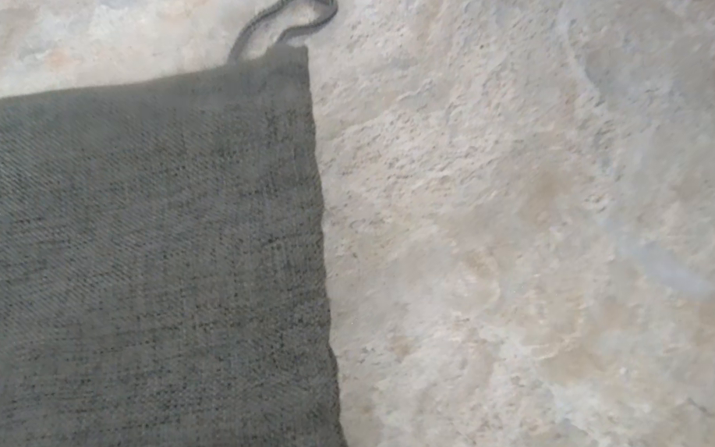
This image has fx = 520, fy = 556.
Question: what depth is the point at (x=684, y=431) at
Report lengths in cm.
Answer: 14.3 centimeters

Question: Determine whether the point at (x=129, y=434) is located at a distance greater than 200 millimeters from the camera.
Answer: nope

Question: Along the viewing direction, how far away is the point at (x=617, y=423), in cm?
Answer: 14.2 centimeters

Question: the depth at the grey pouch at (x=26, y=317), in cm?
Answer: 12.8 centimeters

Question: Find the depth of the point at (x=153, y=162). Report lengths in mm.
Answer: 161 millimeters

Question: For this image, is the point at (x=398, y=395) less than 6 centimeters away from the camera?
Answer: nope

